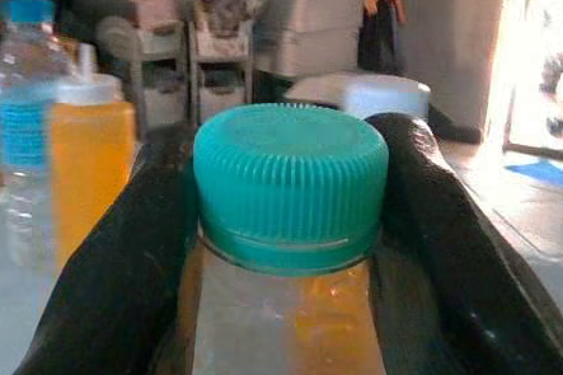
Input: What's the distance to the teal cap seen at (291,184) from the camera position? Tell me briefly.
Output: The teal cap seen at (291,184) has a depth from the camera of 2.7 inches.
Input: Tell me if the teal cap seen at (291,184) would slide into a 2.4 inches opening without touching the sides.
Output: yes
